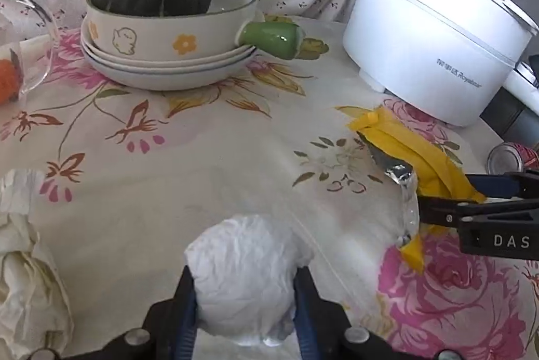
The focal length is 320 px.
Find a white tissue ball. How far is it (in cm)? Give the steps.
Pixel: (243, 262)
Edges: (226, 337), (258, 215)
Size in the image = √((258 - 226)² + (337 - 215)²) = 126 px
Actual size ≈ 4.8 cm
Depth = focal length · actual size / size in the image = 320 · 4.8 / 126 = 12.2 cm
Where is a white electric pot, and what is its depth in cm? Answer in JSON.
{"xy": [430, 34], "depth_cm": 24.9}
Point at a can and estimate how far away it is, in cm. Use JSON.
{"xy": [508, 156], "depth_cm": 26.5}
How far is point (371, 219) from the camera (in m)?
0.211
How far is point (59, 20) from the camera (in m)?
0.277
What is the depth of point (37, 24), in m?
0.267
